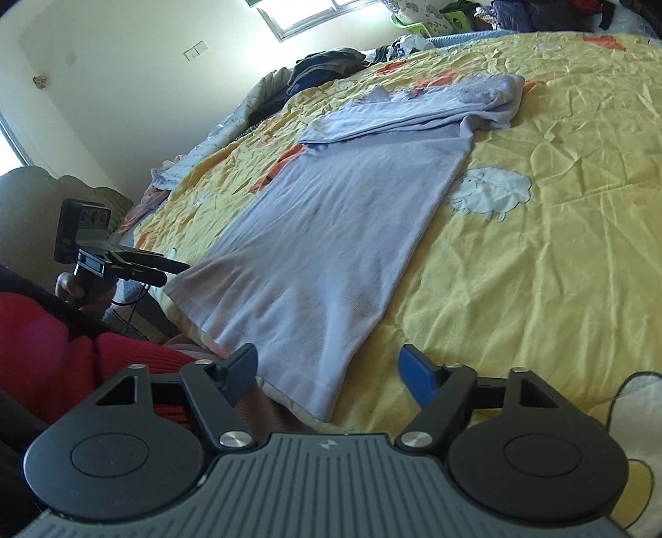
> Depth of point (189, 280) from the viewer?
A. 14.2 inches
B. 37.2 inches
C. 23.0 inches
A
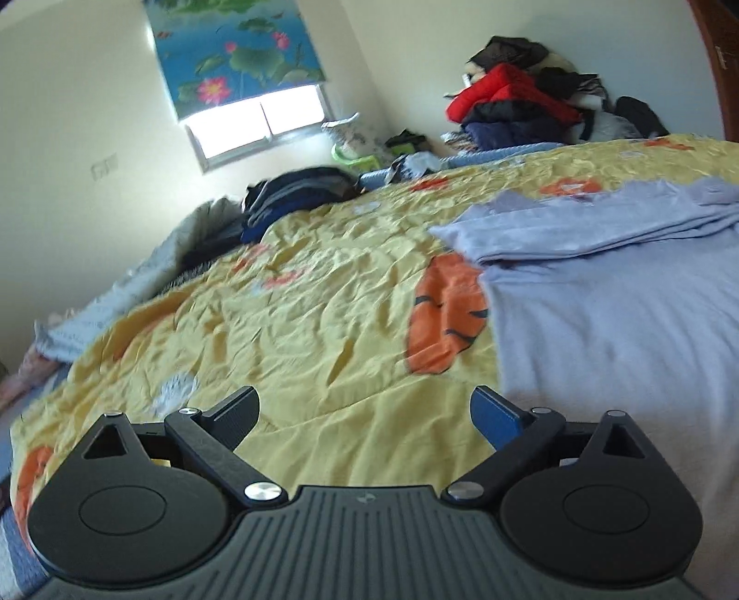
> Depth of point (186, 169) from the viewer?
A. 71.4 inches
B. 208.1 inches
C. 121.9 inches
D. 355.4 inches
A
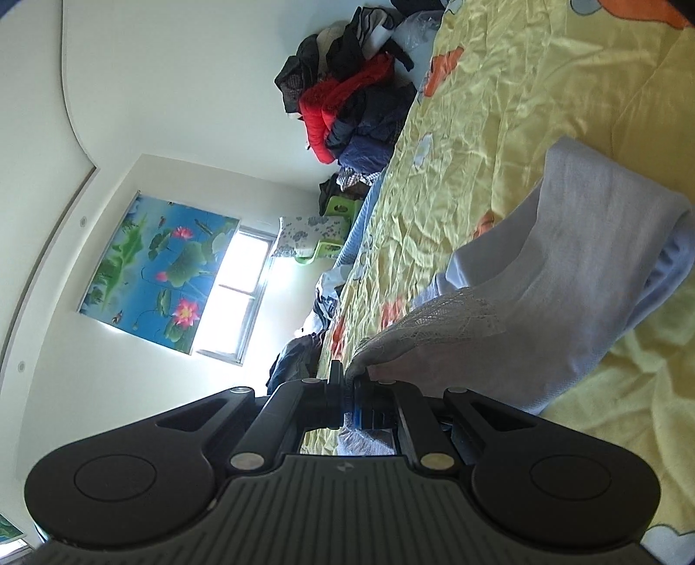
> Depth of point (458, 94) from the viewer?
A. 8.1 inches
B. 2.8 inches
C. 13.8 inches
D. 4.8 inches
C
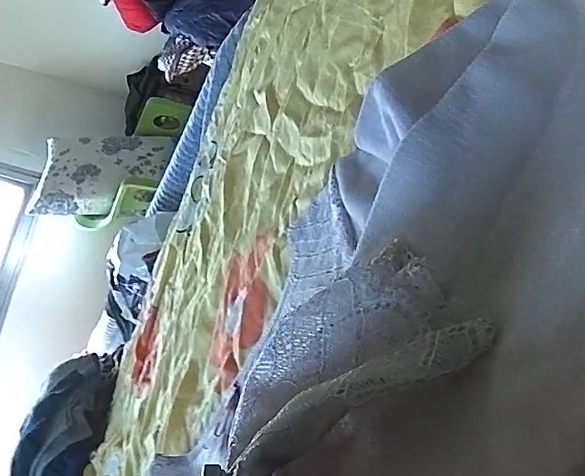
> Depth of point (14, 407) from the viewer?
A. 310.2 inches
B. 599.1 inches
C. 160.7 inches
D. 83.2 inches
D
